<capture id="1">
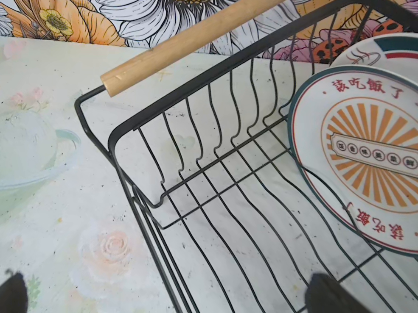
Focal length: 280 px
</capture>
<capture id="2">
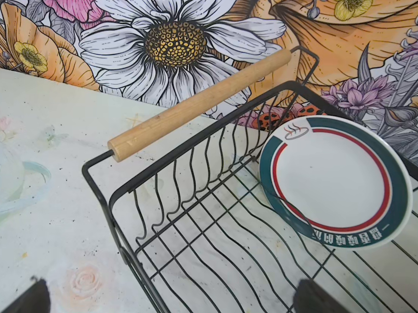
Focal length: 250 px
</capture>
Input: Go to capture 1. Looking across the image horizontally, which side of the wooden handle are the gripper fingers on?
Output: right
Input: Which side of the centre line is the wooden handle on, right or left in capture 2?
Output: left
